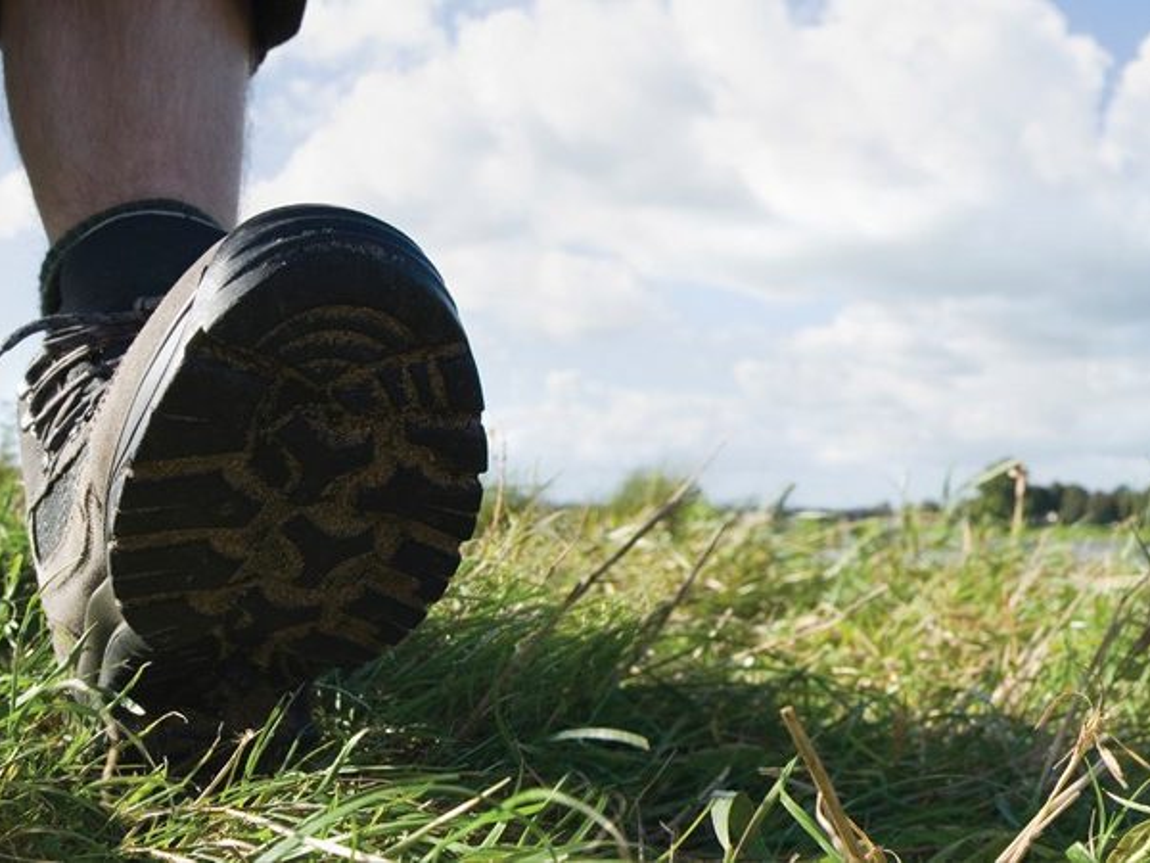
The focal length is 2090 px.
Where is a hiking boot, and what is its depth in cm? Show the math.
Pixel: (255, 468)
Endpoints: (102, 687), (413, 244)
Apparent size = √((413 − 102)² + (687 − 244)²) = 541 px
Actual size ≈ 19.1 cm
Distance from the camera = focal length × actual size ÷ apparent size = 2090 × 19.1 ÷ 541 = 73.8 cm
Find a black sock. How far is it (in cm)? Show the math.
Pixel: (125, 256)
Endpoints: (43, 290), (213, 219)
Apparent size = √((213 − 43)² + (290 − 219)²) = 184 px
Actual size ≈ 8.0 cm
Distance from the camera = focal length × actual size ÷ apparent size = 2090 × 8.0 ÷ 184 = 90.9 cm
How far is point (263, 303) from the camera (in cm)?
70.5
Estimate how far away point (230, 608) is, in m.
0.756
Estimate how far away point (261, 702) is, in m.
0.805
